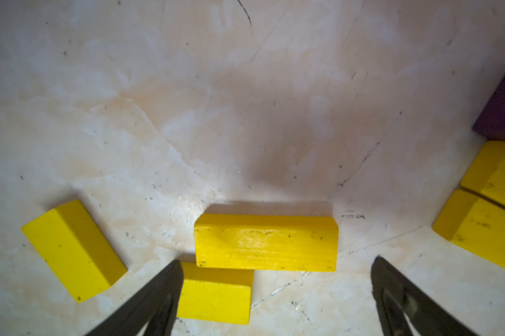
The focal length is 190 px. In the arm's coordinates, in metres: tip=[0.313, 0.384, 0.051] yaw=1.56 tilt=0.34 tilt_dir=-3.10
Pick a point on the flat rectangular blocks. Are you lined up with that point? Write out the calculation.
Flat rectangular blocks: pixel (265, 243)
Spot straight below the gripper: (273, 246)
Gap right in the picture ≈ -0.005 m
Gap up in the picture ≈ 0.001 m
Picture right, in the arm's axes = (cos(yaw), sin(yaw)) = (cos(1.56), sin(1.56)) = (0.011, 1.000)
Picture up, in the arm's axes = (-sin(yaw), cos(yaw)) = (-1.000, 0.011)
Move = gap right × picture right + gap up × picture up = -0.005 × (0.011, 1.000) + 0.001 × (-1.000, 0.011) = (-0.001, -0.005) m
New position = tip + move = (0.313, 0.384) + (-0.001, -0.005) = (0.312, 0.379) m
Distance to move = √((-0.001)² + (-0.005)²) = 0.005 m
Lined up (within 0.02 m)? 0.005 < 0.02, so yes
